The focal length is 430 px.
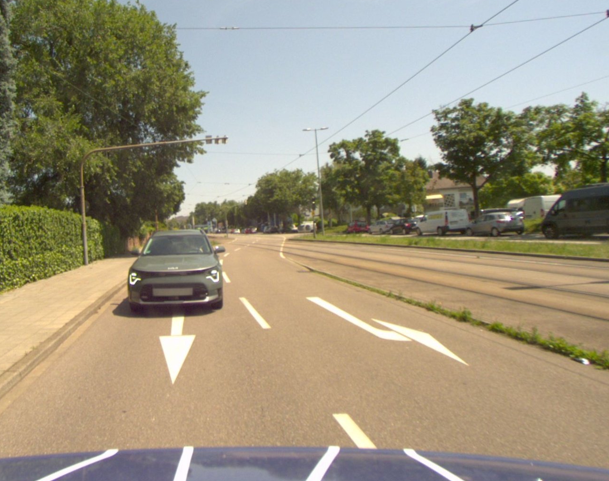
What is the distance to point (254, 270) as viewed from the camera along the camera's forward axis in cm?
1818

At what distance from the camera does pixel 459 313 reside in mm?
9065

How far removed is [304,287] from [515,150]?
2582cm

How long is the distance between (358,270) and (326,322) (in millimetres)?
9194

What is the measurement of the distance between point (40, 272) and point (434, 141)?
102 ft

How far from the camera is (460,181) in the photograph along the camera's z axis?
1467 inches

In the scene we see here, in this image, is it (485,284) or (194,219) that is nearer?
(485,284)

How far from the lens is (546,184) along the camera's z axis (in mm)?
68475

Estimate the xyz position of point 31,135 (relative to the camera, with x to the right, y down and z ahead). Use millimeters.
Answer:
(-13086, -5088, 17986)

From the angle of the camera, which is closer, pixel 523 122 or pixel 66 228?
pixel 66 228

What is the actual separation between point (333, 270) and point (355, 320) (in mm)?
8629

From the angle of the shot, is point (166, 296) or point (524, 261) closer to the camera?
point (166, 296)

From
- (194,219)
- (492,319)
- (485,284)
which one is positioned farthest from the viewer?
(194,219)

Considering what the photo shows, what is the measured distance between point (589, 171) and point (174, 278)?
26.9 m

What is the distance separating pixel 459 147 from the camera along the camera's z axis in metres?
35.7

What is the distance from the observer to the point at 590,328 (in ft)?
26.1

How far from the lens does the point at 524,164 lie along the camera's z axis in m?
33.8

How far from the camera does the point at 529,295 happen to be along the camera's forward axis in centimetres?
1104

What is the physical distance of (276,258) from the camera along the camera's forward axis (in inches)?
1001

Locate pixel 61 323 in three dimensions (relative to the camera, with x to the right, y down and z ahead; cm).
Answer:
(-431, 150, 684)

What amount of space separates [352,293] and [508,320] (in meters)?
3.86

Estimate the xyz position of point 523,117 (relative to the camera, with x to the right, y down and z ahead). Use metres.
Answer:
(13.77, -8.31, 33.81)

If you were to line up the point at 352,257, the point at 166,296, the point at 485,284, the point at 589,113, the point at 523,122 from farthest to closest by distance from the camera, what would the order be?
the point at 523,122, the point at 589,113, the point at 352,257, the point at 485,284, the point at 166,296
